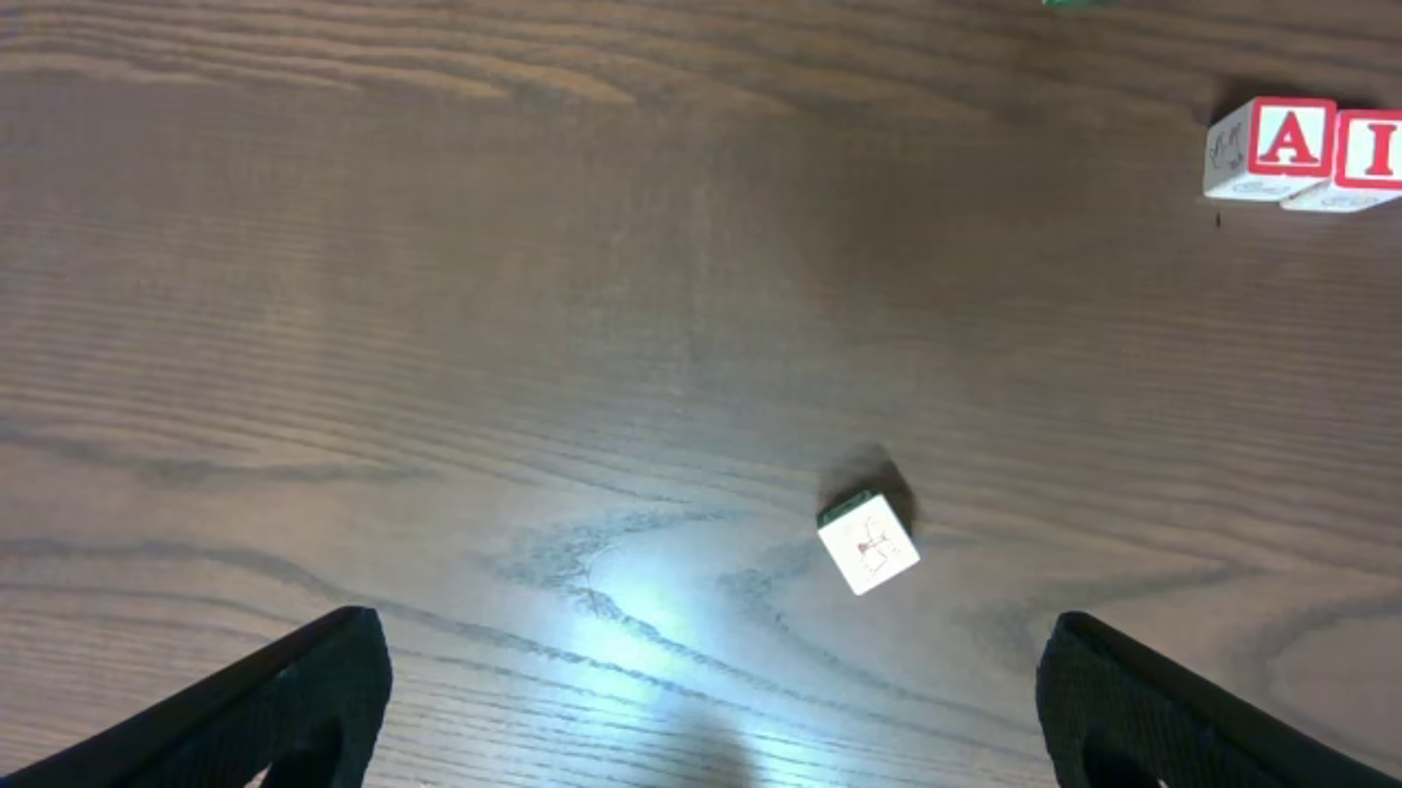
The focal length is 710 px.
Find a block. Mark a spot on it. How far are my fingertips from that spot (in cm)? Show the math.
Where the fingertips would meet: pixel (699, 647), depth ≈ 9.5 cm
Block: pixel (1267, 160), depth ≈ 26.7 cm
Forward = object depth - fingertip depth = 26.7 - 9.5 = 17.2 cm
Right of the fingertips ≈ 21.3 cm
Down from the fingertips ≈ -12.3 cm
Straight-line distance = √(forward² + right² + down²) = √(17.2² + 21.3² + (-12.3)²) = 30.0 cm
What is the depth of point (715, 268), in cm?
32.2
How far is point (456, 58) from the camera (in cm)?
33.9
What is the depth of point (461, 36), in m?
0.338
